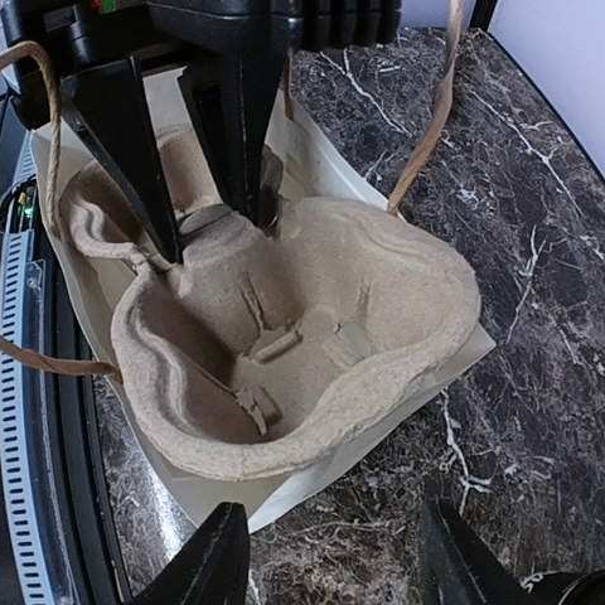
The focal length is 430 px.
**Question:** Could you estimate how far the carrier at (306, 340) is from the fingertips of the gripper in centimetres? Don't guess: give "N/A" if it isn't shown.
**Answer:** Approx. 8.4 centimeters

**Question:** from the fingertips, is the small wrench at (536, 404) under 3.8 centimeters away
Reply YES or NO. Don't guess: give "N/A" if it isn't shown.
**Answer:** N/A

